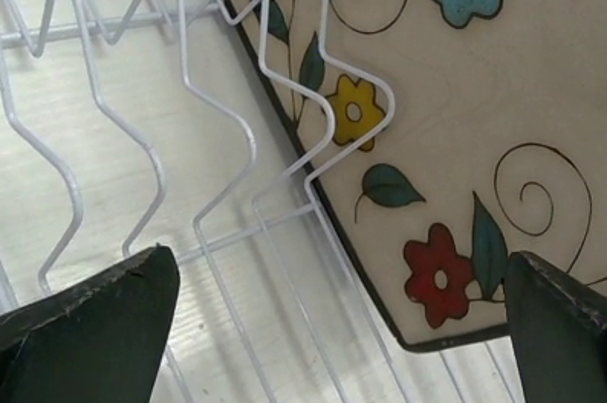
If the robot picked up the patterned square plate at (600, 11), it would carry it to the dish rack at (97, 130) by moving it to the left in the frame.
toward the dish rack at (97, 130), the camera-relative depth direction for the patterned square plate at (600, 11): farther
